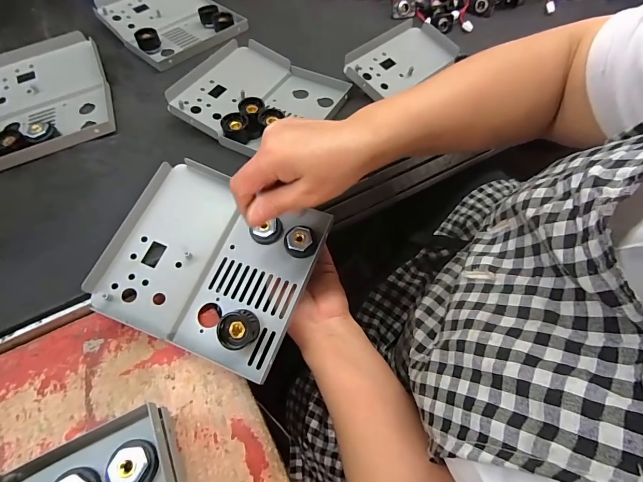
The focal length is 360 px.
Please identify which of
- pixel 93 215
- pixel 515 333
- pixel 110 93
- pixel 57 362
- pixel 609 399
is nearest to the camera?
pixel 609 399

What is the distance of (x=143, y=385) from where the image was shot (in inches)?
11.34

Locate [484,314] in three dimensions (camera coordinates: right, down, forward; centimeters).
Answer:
(10.3, 4.7, 22.4)

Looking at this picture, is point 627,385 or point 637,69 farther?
point 637,69

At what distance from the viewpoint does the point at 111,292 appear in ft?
1.008

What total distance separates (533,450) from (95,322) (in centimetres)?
33.4

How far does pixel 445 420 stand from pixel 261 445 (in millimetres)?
140

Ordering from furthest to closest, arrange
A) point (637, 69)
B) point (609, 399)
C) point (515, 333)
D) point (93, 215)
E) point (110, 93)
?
1. point (110, 93)
2. point (93, 215)
3. point (637, 69)
4. point (515, 333)
5. point (609, 399)

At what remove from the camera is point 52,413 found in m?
0.277

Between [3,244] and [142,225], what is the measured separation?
146mm

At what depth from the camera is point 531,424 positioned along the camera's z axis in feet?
0.533

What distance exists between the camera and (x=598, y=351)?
6.57 inches

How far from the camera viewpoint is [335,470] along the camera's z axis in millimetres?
381

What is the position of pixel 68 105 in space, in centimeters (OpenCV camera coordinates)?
(-31.5, -16.8, 44.2)

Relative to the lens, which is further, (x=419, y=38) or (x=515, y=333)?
(x=419, y=38)

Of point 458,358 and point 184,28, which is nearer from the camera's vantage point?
point 458,358

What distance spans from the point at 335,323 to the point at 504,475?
0.175 meters

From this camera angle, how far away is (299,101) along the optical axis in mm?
448

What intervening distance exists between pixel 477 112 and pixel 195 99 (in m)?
0.311

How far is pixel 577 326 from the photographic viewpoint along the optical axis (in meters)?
0.183

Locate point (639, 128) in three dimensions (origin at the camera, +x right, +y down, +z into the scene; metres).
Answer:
(0.200, -0.071, 0.224)

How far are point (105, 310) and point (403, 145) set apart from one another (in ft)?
0.914

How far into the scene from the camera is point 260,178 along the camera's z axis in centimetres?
25.3
